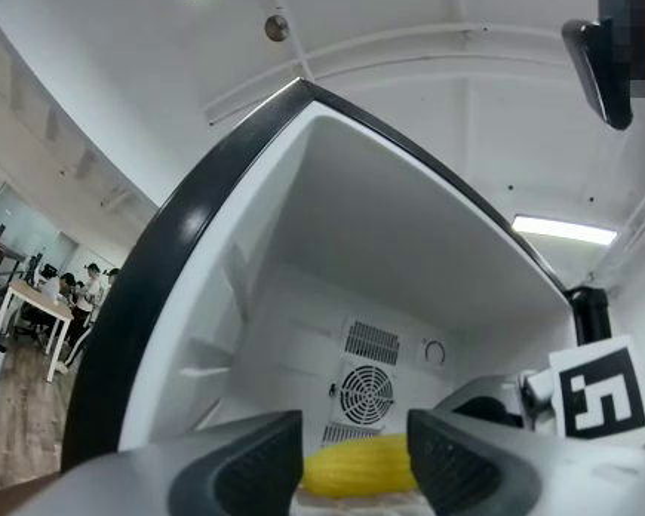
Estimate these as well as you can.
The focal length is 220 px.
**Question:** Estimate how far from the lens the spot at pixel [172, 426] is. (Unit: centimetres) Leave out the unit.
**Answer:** 6.5

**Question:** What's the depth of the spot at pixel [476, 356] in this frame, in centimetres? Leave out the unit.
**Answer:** 29.8

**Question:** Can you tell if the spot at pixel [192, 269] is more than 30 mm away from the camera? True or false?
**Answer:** True.

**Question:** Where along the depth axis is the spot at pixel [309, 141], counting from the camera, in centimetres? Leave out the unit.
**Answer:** 14.8

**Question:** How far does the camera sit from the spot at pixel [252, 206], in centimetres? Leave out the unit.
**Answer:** 9.9

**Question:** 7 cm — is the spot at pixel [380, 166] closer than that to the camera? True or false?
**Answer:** False.

